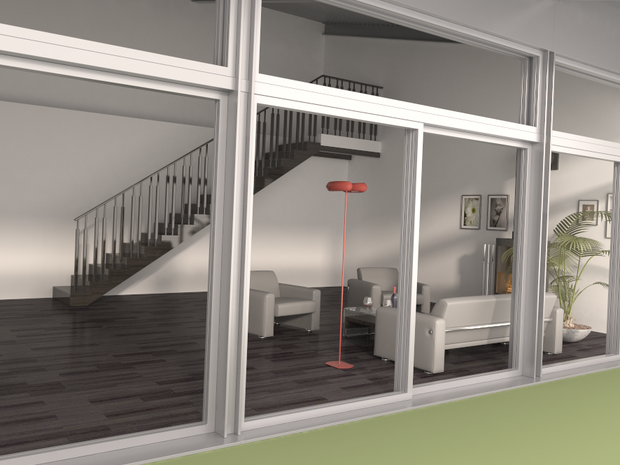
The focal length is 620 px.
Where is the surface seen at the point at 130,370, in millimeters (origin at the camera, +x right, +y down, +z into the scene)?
(-1609, 1235, 5538)

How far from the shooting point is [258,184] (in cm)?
1075

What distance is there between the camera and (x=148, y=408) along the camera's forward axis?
449 cm

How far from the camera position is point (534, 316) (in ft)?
19.2

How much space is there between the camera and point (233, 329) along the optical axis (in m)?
3.98

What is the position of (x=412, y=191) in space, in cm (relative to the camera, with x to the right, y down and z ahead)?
(81, -32, 494)

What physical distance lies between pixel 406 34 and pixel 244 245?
9078 mm

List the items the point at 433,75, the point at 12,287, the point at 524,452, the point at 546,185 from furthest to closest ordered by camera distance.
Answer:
1. the point at 433,75
2. the point at 12,287
3. the point at 546,185
4. the point at 524,452

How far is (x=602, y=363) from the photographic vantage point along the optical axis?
662 centimetres

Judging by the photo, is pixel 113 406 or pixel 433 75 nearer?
pixel 113 406

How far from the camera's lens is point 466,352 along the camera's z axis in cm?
697

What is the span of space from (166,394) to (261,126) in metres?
8.92

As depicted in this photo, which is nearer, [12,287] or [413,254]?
[413,254]

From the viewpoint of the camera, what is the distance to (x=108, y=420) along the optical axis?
4.20m

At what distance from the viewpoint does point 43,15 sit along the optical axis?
1039 centimetres

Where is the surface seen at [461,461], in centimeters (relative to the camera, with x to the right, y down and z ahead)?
(91, 138, 380)

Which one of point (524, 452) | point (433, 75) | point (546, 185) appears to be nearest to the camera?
point (524, 452)

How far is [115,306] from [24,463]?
592 centimetres

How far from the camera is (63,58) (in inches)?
129

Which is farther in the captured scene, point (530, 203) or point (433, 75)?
point (433, 75)

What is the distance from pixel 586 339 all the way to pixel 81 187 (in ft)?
25.5

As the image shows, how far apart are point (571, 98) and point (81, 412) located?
792 cm

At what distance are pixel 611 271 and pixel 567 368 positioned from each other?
137 cm
